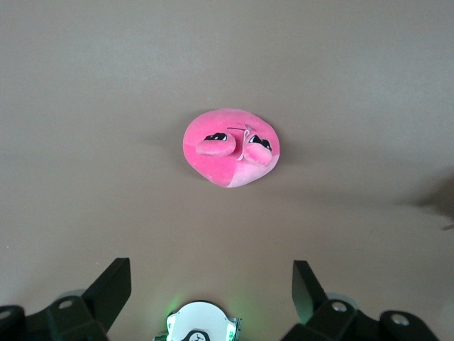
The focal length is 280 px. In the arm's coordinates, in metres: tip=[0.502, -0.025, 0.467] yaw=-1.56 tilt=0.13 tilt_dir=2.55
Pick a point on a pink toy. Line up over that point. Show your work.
Pink toy: at (230, 145)
Spot straight below the gripper: (236, 173)
Offset right in the image ≈ -0.004 m
Offset up in the image ≈ 0.053 m
Image right, in the arm's axes = (cos(yaw), sin(yaw)) = (cos(-1.56), sin(-1.56)) = (0.011, -1.000)
Image up, in the arm's axes = (-sin(yaw), cos(yaw)) = (1.000, 0.011)
Move = offset right × image right + offset up × image up = -0.004 × (0.011, -1.000) + 0.053 × (1.000, 0.011) = (0.053, 0.005) m
Goal = tip + move = (0.502, -0.025) + (0.053, 0.005) = (0.555, -0.020) m
Distance to move = √(0.053² + 0.005²) = 0.053 m
Lined up before the move (within 0.02 m)? 0.053 ≥ 0.02, so no
